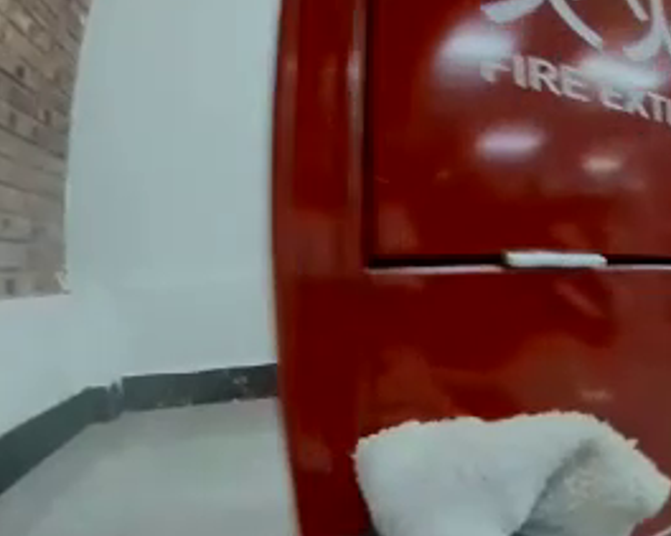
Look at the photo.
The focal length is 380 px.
Point 420,194 lies at roughly 11.5 centimeters from the camera.
Point 169,262 is more remote from the camera than point 585,148 by 94.8 centimeters.
The range from the camera to point 646,21 is 11.2 centimeters.
From the look of it, point 346,135 is 10.1 centimeters from the camera.
The 3D distance between point 535,146 and point 169,262 comes to 107.2 centimeters.
